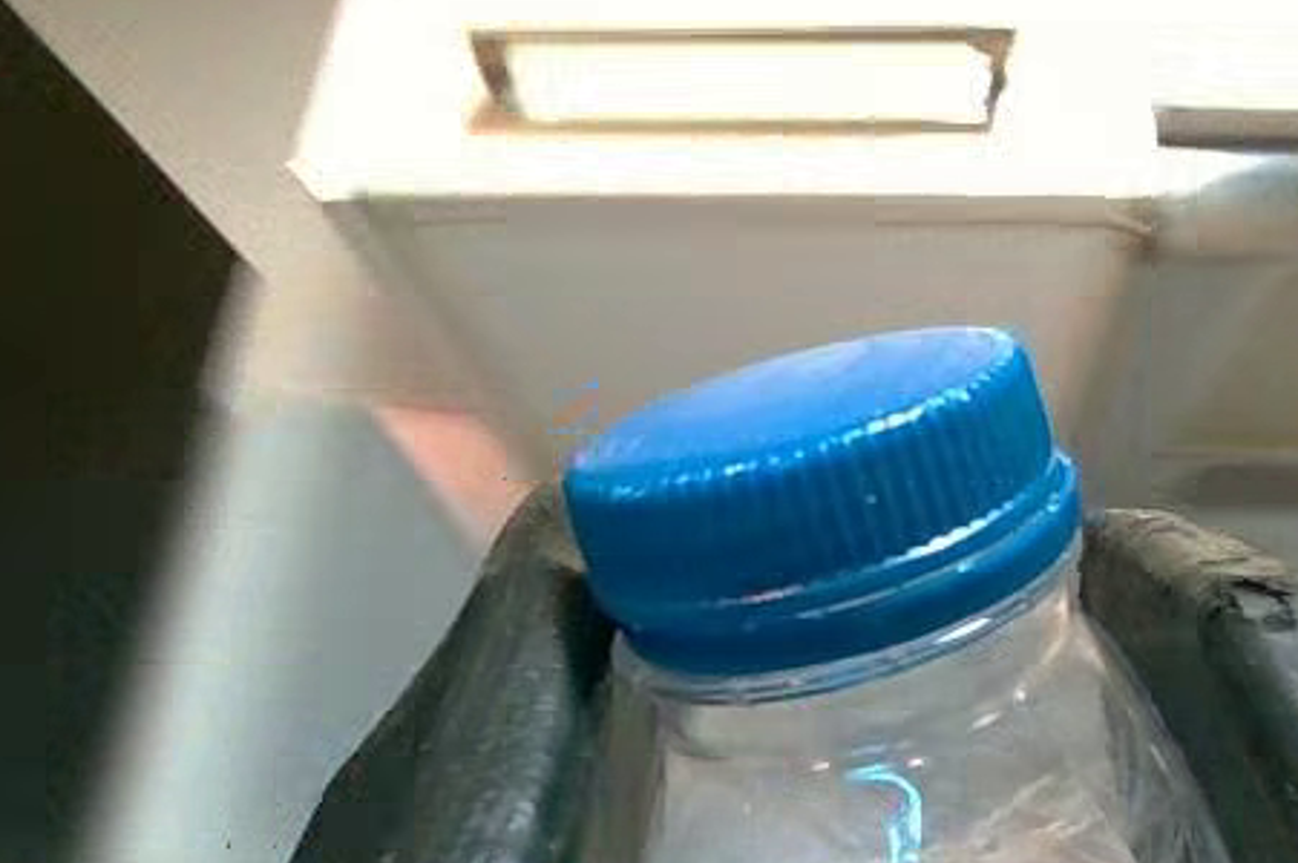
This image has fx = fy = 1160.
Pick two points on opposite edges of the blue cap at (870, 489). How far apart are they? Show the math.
Real size ≈ 3.1 cm
Edge pixels: (592, 583), (1050, 430)
Size in pixels = sqrt((1050 - 592)^2 + (583 - 430)^2) = 483 px
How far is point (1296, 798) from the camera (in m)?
0.06
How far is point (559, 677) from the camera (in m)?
0.07
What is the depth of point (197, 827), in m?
0.62
